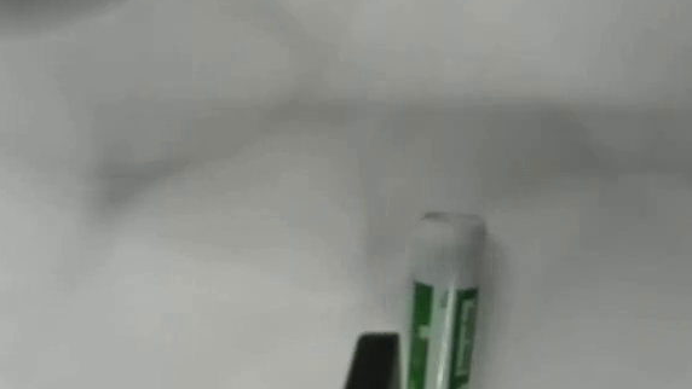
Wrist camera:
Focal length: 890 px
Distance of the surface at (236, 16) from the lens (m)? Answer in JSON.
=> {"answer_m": 0.257}
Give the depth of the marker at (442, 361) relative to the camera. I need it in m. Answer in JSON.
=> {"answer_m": 0.248}
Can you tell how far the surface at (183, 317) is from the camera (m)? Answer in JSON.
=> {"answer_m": 0.266}
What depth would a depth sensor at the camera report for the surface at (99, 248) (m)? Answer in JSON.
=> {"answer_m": 0.267}
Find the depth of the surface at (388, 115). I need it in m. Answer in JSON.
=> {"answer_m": 0.254}
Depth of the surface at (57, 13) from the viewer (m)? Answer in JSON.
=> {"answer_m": 0.262}
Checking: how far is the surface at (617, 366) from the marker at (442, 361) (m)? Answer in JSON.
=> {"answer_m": 0.053}
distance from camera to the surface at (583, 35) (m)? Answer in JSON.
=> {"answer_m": 0.246}
